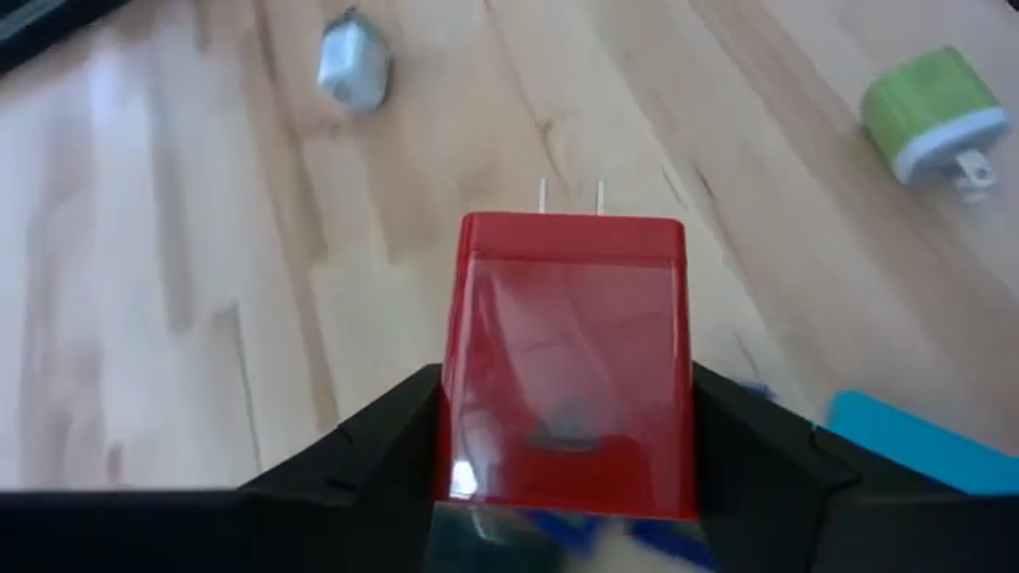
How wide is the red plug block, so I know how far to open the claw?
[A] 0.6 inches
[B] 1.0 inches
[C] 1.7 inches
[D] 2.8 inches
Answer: [C] 1.7 inches
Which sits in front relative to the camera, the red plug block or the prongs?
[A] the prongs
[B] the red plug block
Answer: [B] the red plug block
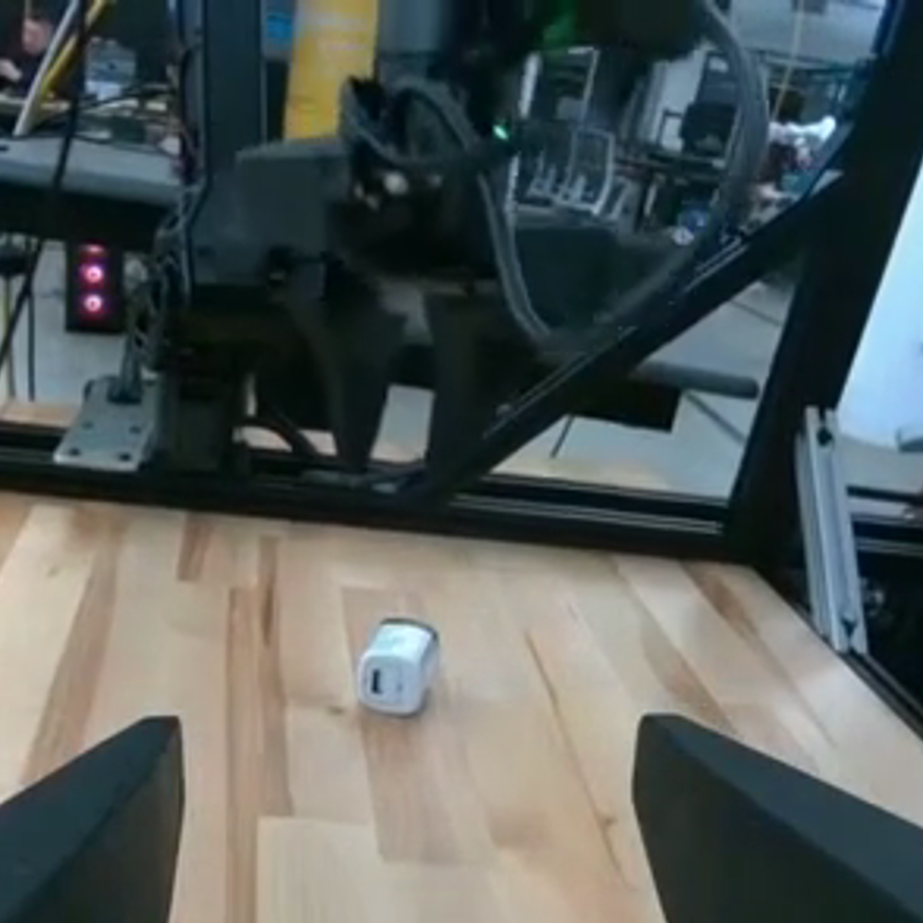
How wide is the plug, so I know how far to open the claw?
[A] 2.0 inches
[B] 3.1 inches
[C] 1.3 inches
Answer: [C] 1.3 inches
